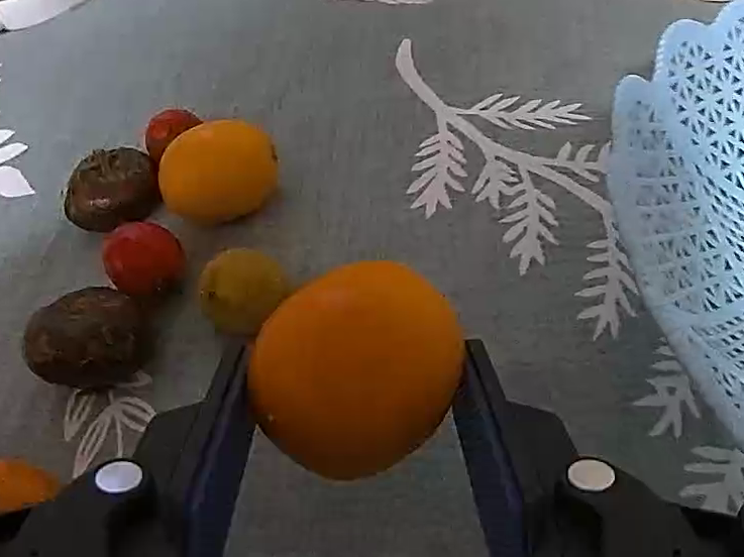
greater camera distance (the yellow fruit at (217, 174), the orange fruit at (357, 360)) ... yellow fruit
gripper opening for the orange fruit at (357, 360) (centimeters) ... 4
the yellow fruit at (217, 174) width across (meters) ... 0.04
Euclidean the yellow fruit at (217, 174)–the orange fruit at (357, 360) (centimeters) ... 13
